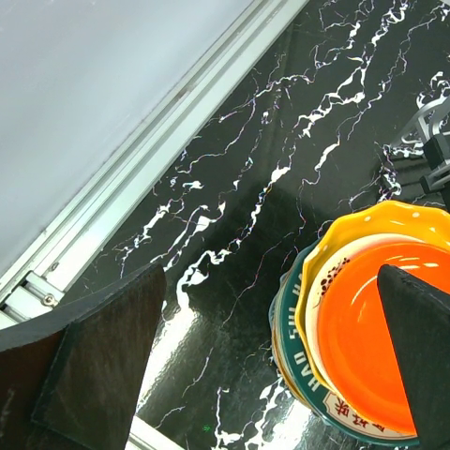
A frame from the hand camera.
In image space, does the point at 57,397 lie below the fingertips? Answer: Yes.
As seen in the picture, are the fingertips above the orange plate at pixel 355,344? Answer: Yes.
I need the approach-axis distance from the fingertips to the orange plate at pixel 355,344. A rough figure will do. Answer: The orange plate at pixel 355,344 is 4 centimetres ahead.
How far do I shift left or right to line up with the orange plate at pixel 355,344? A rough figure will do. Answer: Close to 6 centimetres right.
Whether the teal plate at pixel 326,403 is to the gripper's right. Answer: Yes
